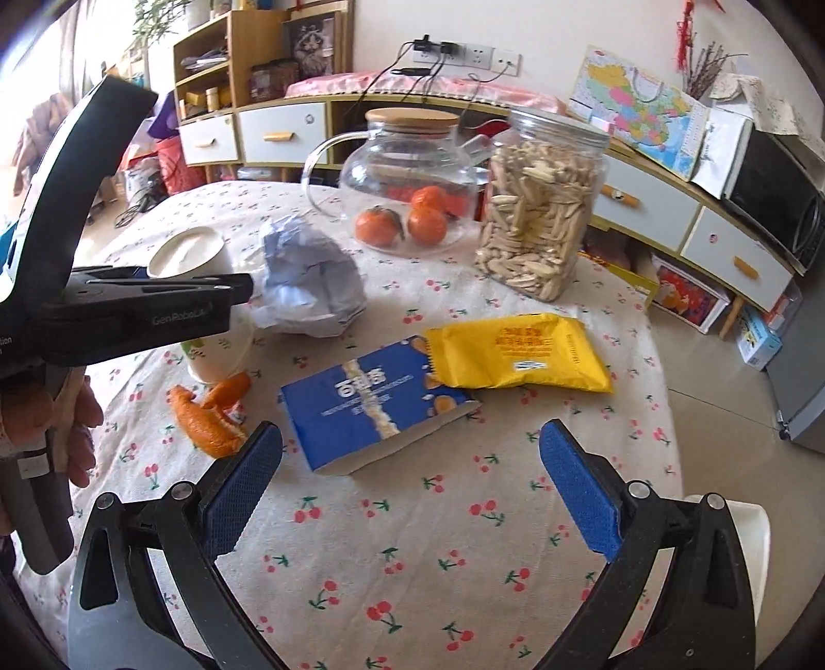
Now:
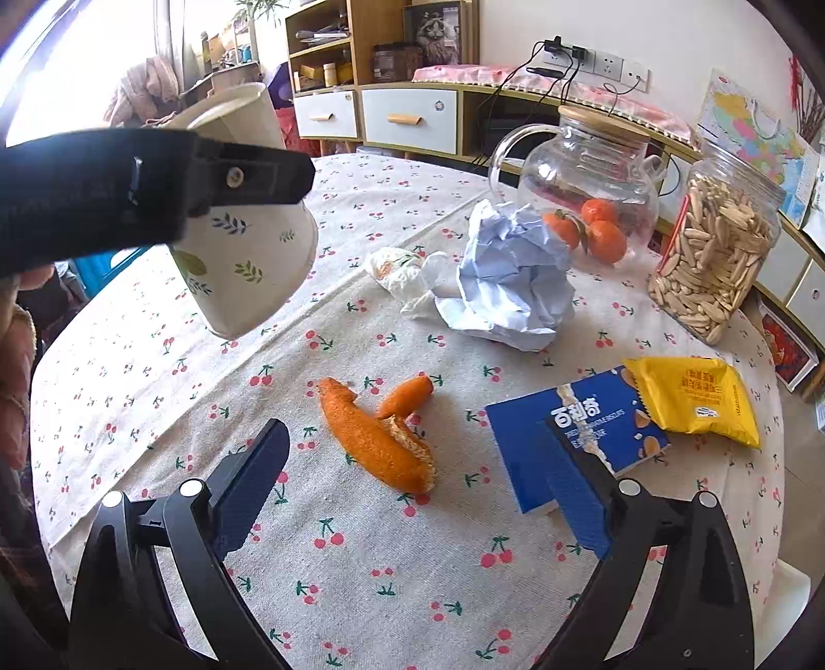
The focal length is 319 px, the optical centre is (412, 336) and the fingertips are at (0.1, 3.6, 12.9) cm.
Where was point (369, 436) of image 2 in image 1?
[197, 422]
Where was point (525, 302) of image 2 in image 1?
[314, 296]
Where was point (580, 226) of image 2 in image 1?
[396, 217]
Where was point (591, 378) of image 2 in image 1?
[379, 351]
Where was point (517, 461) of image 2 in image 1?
[303, 430]
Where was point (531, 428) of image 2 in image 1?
[315, 401]
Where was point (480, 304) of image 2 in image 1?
[279, 305]
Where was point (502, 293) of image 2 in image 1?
[296, 292]
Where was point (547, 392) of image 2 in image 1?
[333, 369]
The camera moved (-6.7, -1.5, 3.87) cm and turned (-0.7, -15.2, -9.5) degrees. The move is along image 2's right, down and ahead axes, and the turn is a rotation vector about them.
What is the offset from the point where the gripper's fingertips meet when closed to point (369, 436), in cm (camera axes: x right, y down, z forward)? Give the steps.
Same point in image 1: (197, 422)
Lens distortion: too large to triangulate
Depth ~ 13.6 cm
Right of the camera ~ -1.9 cm
Down from the camera ~ 4.4 cm
From the fingertips = (right, down, depth) - fingertips = (-1.9, 4.4, 13.6) - (0.1, 3.6, 12.9) = (-2.0, 0.8, 0.7) cm
If I closed now, would that point be between the fingertips? maybe
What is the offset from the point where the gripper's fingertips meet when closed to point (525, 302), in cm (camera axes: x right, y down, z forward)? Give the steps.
Same point in image 1: (314, 296)
Lens distortion: too large to triangulate
Depth ~ 17.4 cm
Right of the camera ~ 6.5 cm
Down from the camera ~ -2.0 cm
From the fingertips = (right, down, depth) - fingertips = (6.5, -2.0, 17.4) - (0.1, 3.6, 12.9) = (6.4, -5.6, 4.5) cm
If I closed now, would that point be between the fingertips? no
